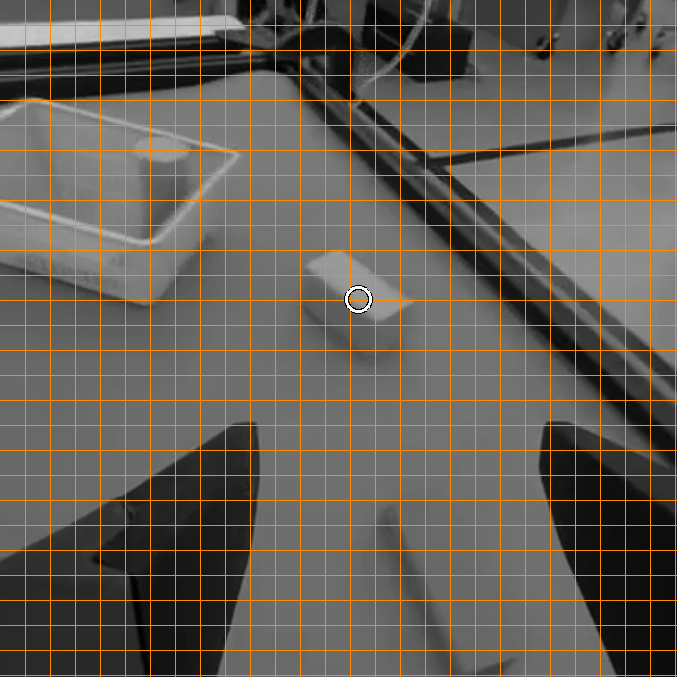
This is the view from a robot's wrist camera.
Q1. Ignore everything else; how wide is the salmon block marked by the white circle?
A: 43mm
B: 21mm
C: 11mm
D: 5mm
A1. A

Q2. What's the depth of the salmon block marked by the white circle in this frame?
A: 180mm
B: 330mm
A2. B

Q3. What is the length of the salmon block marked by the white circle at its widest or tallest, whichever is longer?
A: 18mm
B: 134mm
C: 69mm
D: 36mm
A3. C

